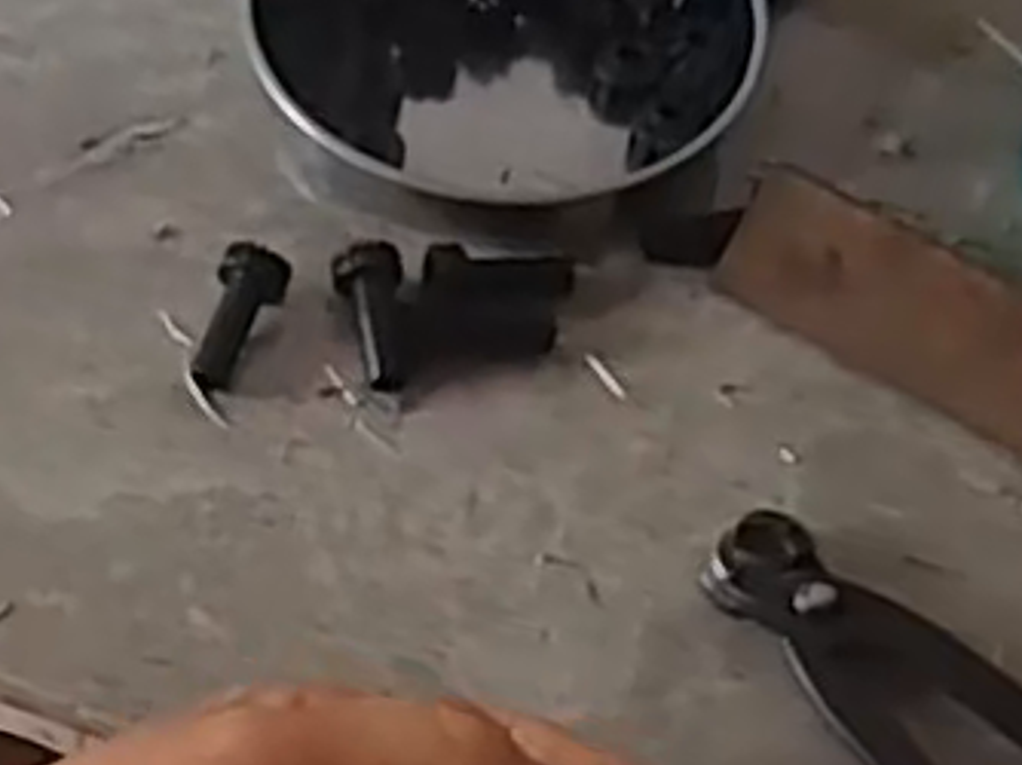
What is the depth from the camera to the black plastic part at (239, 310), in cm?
43.6
